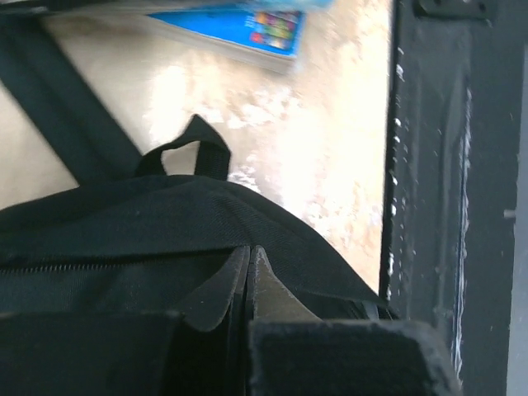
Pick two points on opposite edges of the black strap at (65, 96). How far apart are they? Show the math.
Physical size ≈ 4.4 cm
Endpoints: (33, 121), (84, 82)
Size in pixels = √((84 - 33)² + (121 - 82)²) = 64 px
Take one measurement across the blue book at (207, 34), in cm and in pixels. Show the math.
Physical size ≈ 11.0 cm
Endpoints: (148, 29), (300, 43)
Size in pixels = √((300 - 148)² + (43 - 29)²) = 153 px
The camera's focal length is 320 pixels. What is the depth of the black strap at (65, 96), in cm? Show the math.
Depth = focal length × physical size / size in pixels = 320 × 4.4 / 64 = 22.0 cm
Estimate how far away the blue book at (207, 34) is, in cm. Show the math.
Depth = focal length × physical size / size in pixels = 320 × 11.0 / 153 = 23.0 cm
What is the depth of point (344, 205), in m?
0.257
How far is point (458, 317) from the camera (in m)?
0.265
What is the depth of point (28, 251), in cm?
17.7
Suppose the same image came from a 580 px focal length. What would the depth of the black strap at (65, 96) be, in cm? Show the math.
Depth = focal length × physical size / size in pixels = 580 × 4.4 / 64 = 39.9 cm
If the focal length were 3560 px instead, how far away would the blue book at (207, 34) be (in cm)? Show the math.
Depth = focal length × physical size / size in pixels = 3560 × 11.0 / 153 = 255.9 cm
